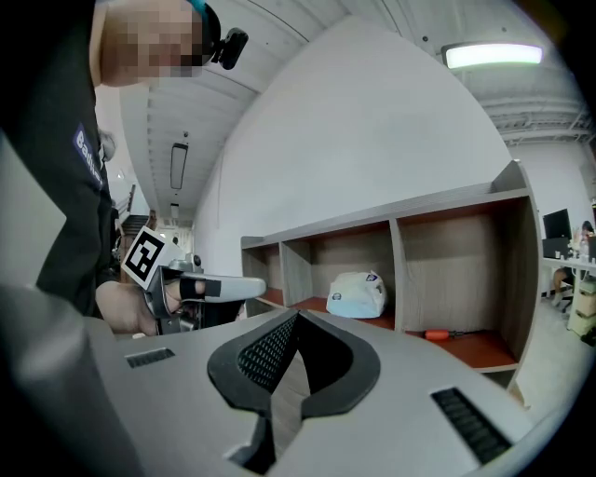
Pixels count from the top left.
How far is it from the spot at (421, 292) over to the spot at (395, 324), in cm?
13.9

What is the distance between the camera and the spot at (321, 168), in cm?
48.1

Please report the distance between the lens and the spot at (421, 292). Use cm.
25.7

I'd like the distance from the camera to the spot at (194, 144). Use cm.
150.3

